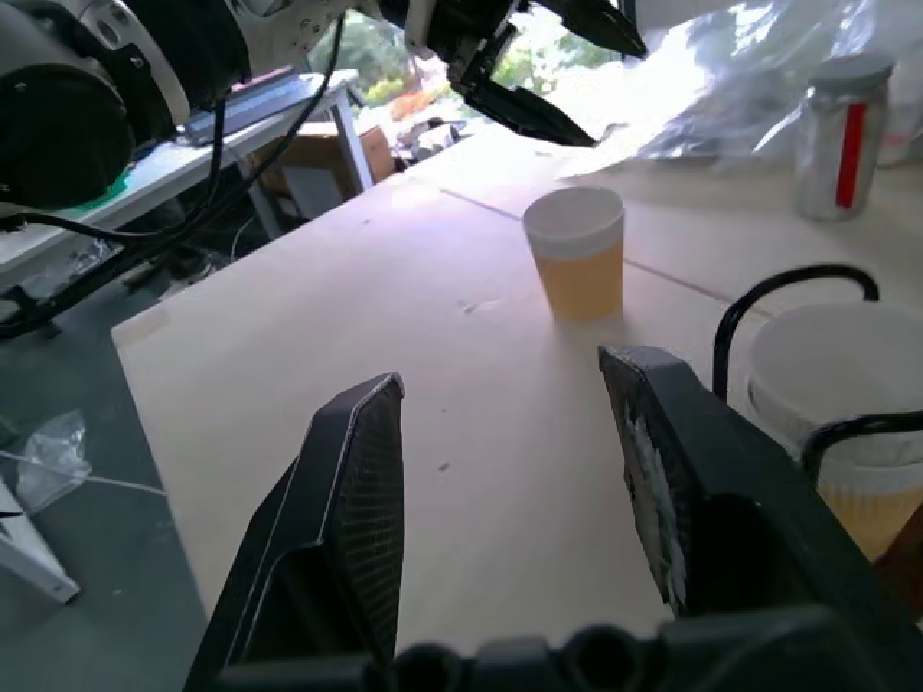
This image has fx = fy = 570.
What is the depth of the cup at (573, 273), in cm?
41.9
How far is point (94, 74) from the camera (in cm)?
24.0
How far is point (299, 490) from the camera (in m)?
0.069
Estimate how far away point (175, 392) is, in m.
0.509
